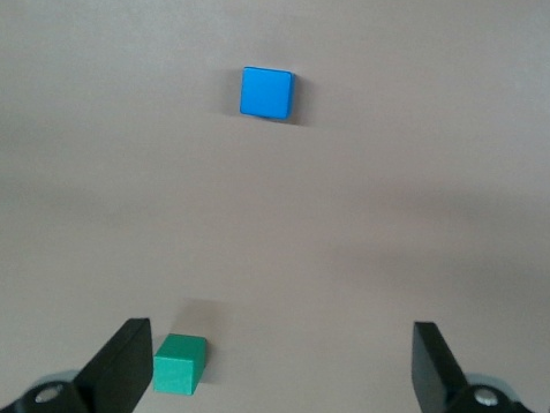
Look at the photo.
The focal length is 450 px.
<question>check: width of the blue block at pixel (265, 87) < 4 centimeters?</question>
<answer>No</answer>
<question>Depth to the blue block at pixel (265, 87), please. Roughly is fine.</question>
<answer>Roughly 46 centimeters.</answer>
